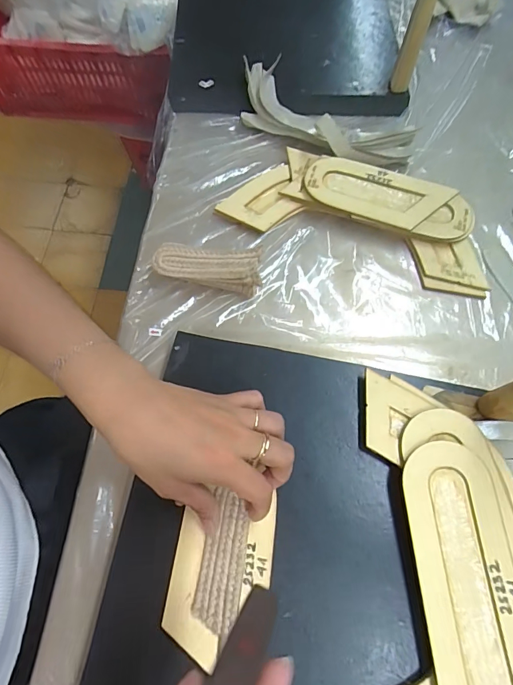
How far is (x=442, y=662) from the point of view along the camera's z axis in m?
0.265

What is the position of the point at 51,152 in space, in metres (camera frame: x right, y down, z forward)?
(-0.719, -0.668, 1.401)

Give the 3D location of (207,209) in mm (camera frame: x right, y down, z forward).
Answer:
(-54, -148, 443)

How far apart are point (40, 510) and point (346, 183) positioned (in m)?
0.431

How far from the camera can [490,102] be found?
0.523m

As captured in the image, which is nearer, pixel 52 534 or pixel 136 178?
pixel 52 534

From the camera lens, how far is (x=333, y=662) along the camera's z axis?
0.275m

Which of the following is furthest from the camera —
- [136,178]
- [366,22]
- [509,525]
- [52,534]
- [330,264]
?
[136,178]

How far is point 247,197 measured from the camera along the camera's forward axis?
442mm

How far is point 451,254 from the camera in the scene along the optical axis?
16.52 inches

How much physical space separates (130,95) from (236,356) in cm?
84.6

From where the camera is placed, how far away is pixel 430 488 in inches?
11.95

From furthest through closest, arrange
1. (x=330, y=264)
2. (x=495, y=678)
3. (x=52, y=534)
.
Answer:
1. (x=330, y=264)
2. (x=52, y=534)
3. (x=495, y=678)

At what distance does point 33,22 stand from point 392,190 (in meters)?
0.873

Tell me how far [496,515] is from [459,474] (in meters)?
0.036

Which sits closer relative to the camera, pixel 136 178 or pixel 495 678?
pixel 495 678

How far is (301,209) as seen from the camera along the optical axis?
0.443 metres

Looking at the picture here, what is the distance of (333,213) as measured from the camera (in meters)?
0.433

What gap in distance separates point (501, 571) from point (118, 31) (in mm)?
1037

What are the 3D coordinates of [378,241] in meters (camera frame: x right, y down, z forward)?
(0.130, -0.108, 0.427)

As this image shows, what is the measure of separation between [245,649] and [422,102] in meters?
0.594

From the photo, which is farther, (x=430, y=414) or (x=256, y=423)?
(x=430, y=414)

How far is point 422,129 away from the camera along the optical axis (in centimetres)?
48.0
